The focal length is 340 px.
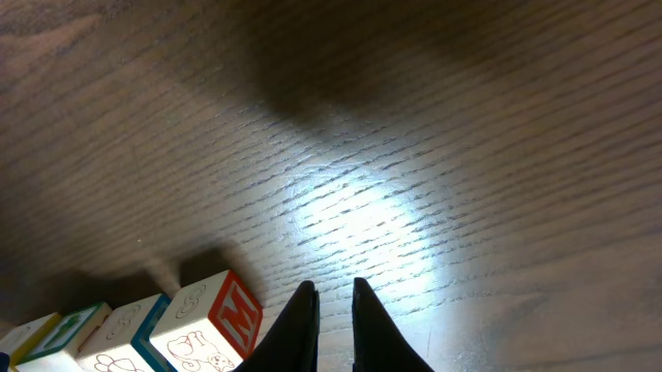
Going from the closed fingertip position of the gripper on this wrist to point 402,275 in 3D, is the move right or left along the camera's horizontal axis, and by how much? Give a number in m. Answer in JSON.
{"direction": "right", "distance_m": 0.034}

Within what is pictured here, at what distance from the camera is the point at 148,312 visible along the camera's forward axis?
0.496 feet

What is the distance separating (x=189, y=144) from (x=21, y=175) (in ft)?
0.252

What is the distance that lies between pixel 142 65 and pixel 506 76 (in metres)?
0.128

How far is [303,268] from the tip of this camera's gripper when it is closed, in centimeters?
5.8

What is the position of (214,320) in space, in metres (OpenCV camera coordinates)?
(-0.045, 0.054, 0.131)

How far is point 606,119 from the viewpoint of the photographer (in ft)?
0.388

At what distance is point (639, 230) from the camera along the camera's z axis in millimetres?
136

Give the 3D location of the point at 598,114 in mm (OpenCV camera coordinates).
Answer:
(96, -25, 118)

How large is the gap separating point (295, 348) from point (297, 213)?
81mm

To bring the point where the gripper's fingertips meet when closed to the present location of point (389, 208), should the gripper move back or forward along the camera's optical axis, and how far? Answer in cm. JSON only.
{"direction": "forward", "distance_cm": 4.3}

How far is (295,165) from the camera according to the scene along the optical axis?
0.132m

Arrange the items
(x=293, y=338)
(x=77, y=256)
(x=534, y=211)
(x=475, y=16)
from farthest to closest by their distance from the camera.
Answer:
(x=77, y=256) > (x=534, y=211) > (x=475, y=16) > (x=293, y=338)

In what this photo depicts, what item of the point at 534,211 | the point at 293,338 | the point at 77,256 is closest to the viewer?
the point at 293,338

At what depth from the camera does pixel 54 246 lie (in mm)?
155

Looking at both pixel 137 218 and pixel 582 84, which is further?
pixel 137 218

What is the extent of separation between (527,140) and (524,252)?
2.01 inches

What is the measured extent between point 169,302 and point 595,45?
0.659 ft

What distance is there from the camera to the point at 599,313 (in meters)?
0.154

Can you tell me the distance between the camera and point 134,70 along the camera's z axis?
0.120 metres

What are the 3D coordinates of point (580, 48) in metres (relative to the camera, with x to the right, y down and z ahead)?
(0.083, -0.045, 0.109)

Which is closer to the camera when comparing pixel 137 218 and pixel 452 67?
pixel 452 67

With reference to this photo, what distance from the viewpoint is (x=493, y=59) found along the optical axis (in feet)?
0.369

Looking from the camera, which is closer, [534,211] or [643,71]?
[643,71]

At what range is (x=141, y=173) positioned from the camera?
0.137m

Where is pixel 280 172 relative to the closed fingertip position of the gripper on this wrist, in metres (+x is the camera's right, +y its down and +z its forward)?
(-0.019, -0.040, 0.039)

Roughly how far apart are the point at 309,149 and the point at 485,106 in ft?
0.214
